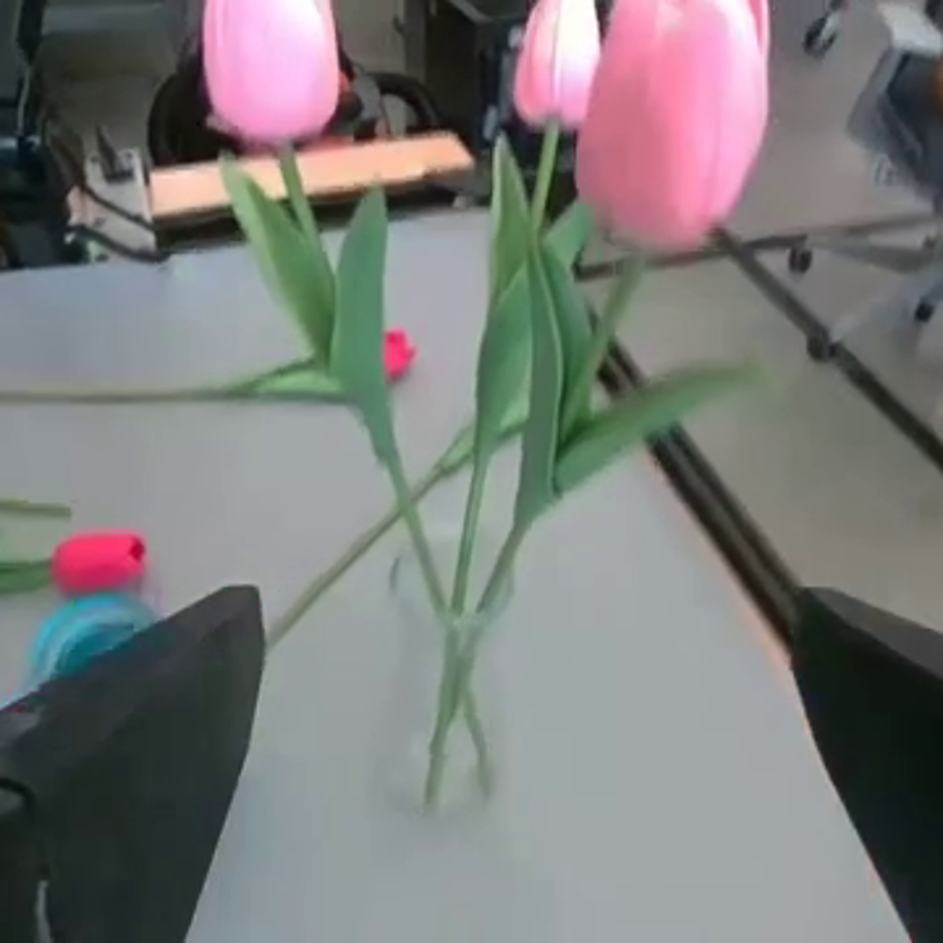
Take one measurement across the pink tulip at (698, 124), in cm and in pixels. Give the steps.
True size ≈ 3.3 cm
Endpoints: (589, 94), (761, 142)
Apparent size = √((761 − 589)² + (142 − 94)²) = 179 px
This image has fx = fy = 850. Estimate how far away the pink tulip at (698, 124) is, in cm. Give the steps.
Distance from the camera = focal length × true size ÷ apparent size = 850 × 3.3 ÷ 179 = 15.7 cm
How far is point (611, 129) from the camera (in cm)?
15.7
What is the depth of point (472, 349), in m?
0.61
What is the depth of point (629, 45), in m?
0.15
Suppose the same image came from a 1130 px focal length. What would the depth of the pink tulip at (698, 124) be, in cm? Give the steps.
Distance from the camera = focal length × true size ÷ apparent size = 1130 × 3.3 ÷ 179 = 20.8 cm
